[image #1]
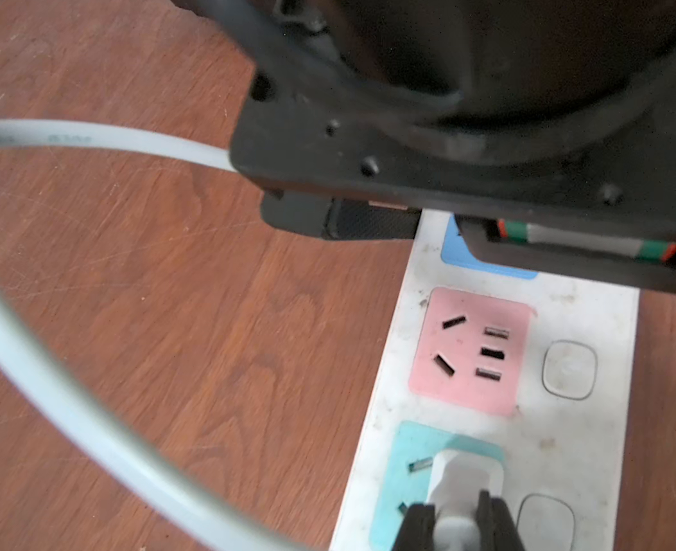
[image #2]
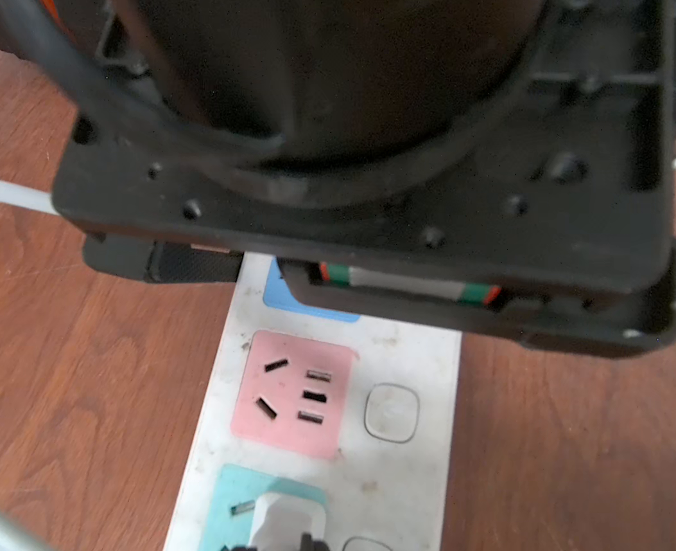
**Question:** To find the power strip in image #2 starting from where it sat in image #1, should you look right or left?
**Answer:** left

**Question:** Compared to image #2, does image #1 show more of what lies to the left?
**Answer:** yes

